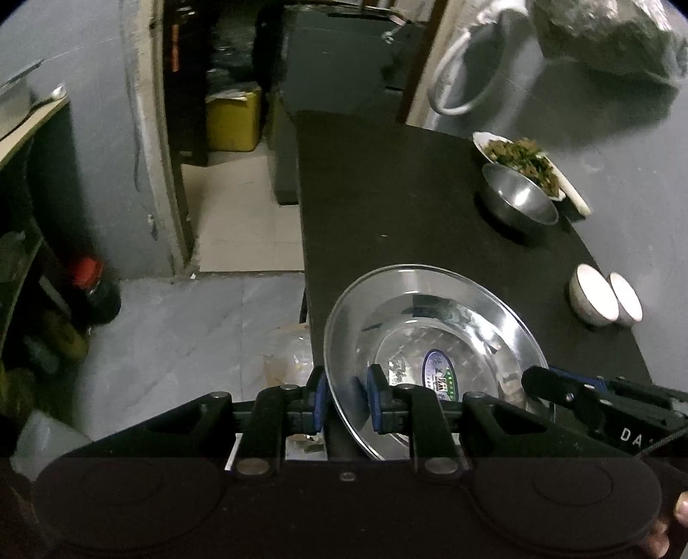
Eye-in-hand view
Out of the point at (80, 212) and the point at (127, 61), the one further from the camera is the point at (80, 212).
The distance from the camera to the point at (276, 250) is 128.5 cm.
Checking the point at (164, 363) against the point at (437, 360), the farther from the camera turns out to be the point at (164, 363).
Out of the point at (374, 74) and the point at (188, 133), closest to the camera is the point at (374, 74).
